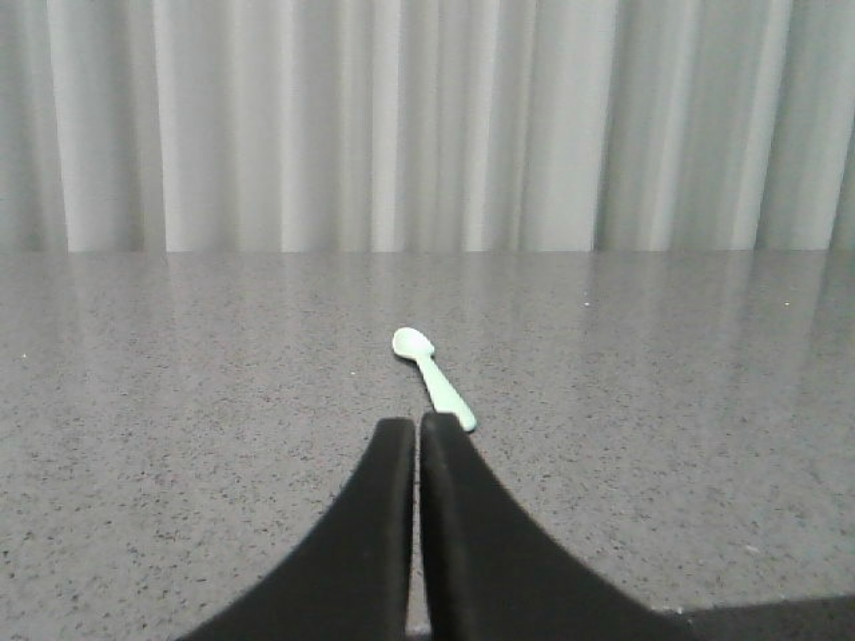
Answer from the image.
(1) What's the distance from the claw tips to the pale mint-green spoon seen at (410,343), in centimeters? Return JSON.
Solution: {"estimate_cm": 39.8}
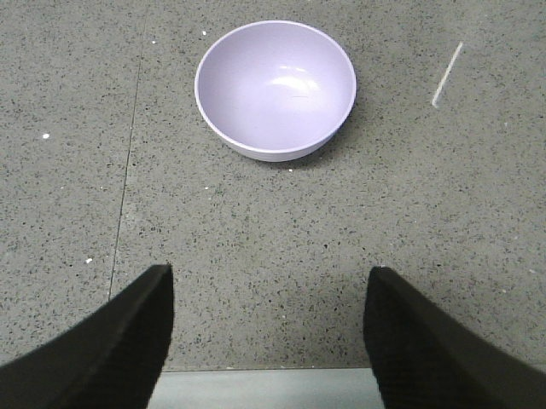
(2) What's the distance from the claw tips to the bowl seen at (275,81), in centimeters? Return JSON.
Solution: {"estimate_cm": 30.8}
